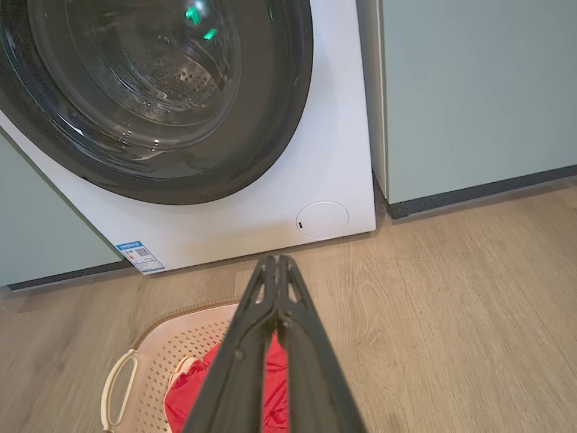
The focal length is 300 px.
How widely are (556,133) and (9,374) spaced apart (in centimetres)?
130.4

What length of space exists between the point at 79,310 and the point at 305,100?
31.98 inches

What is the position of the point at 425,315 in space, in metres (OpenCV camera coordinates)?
(0.238, 0.173, 0.529)

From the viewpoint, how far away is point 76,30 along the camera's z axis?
15.41 inches

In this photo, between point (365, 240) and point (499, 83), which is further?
point (365, 240)

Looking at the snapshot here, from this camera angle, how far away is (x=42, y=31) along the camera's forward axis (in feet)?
1.243

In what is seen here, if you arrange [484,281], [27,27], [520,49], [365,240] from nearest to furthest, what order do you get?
[27,27] → [520,49] → [484,281] → [365,240]

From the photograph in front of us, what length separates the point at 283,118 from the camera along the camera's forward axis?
0.441 m

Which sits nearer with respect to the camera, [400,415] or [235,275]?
[400,415]

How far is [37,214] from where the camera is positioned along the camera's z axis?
0.614m

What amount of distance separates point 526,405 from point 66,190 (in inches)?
33.08

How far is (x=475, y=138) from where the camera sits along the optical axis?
0.536 metres

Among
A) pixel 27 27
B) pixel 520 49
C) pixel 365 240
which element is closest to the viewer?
pixel 27 27

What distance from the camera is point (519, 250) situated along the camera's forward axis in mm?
570

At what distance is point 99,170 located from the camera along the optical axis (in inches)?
19.85

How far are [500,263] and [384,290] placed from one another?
0.716 ft

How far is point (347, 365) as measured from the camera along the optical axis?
1.651 ft

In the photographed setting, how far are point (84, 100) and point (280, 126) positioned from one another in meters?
0.322

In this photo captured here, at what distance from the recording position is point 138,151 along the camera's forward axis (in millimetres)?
506

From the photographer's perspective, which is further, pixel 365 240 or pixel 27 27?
pixel 365 240

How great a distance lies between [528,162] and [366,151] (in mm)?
326

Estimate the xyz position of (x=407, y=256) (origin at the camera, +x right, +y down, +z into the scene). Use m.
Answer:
(0.244, 0.082, 0.625)

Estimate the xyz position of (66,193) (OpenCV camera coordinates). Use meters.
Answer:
(-0.449, -0.046, 0.567)
